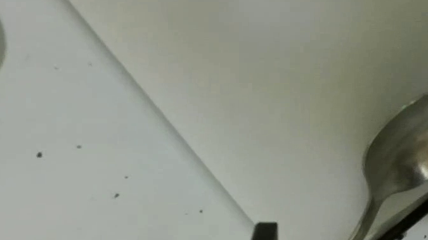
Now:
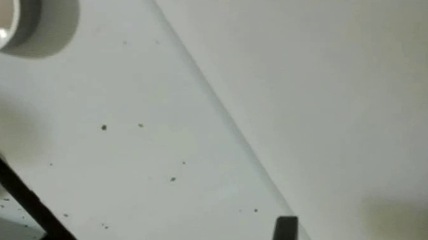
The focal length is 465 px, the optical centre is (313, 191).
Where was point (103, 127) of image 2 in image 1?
[38, 155]
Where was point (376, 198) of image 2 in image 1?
[307, 178]
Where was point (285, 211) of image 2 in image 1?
[233, 207]
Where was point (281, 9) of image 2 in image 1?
[205, 22]
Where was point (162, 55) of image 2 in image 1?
[95, 76]
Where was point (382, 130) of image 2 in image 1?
[304, 117]
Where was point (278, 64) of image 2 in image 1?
[208, 71]
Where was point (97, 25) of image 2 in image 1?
[25, 54]
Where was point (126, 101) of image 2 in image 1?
[61, 125]
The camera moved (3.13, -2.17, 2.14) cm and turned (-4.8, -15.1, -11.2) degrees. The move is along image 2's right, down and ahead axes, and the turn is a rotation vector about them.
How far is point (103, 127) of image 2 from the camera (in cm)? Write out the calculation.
Match in image 1: (38, 155)
Lens distortion: small
Corrected for the turn = (38, 155) rotated by (4.8, 15.1, 11.2) degrees = (195, 85)
Parallax in x = 195 − 103 = 92 px
Pixels from centre = 195 − 313 = -118 px
Depth = (focal length × move right − pixels from centre × move ahead) / parallax = (465 × 3.13 − (-118) × 2.14) / 92 = (1455.45 − (-252.52)) / 92 = 1707.97 / 92 = 18.6 cm
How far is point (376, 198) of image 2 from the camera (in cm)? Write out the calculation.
Match in image 1: (307, 178)
Lens distortion: small
Corrected for the turn = (307, 178) rotated by (4.8, 15.1, 11.2) degrees = (438, 149)
Parallax in x = 438 − 376 = 62 px
Pixels from centre = 438 − 313 = 125 px
Depth = (focal length × move right − pixels from centre × move ahead) / parallax = (465 × 3.13 − 125 × 2.14) / 62 = (1455.45 − 267.5) / 62 = 1187.95 / 62 = 19.2 cm
